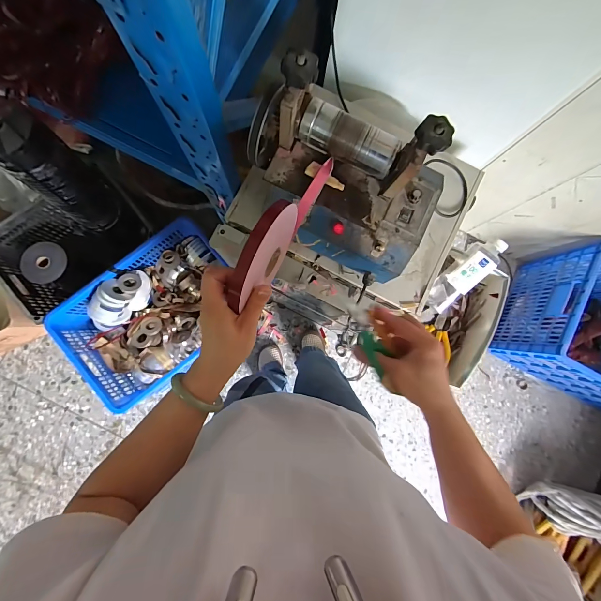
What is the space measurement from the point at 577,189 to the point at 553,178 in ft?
0.238

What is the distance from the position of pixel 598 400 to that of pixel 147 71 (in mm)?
1947

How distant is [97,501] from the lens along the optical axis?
1.109 feet

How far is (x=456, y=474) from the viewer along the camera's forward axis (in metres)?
0.362

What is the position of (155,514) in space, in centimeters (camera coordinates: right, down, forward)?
(-10.5, 15.5, 23.0)

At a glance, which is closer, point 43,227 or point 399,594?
point 399,594

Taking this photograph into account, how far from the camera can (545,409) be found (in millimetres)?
1517

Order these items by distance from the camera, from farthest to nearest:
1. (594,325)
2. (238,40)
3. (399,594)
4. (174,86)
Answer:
(594,325) → (238,40) → (174,86) → (399,594)

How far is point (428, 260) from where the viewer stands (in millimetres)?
620

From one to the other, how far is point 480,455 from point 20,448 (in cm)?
169.3

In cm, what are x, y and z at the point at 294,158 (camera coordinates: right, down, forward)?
(-0.8, -18.8, 42.0)

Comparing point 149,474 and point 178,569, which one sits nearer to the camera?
point 178,569

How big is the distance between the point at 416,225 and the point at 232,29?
0.365m

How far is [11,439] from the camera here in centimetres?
128.8

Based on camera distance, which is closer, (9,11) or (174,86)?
(174,86)

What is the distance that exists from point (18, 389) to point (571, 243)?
230.6 cm

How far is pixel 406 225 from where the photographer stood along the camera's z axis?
47.8 cm

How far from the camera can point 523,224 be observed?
1.232 meters

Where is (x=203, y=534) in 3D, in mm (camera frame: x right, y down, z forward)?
(-65, 157, 212)

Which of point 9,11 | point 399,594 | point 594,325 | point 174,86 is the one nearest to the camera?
point 399,594

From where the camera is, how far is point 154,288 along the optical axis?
47.39 inches

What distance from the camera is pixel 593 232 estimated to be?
114.4 centimetres

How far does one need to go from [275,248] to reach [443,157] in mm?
490
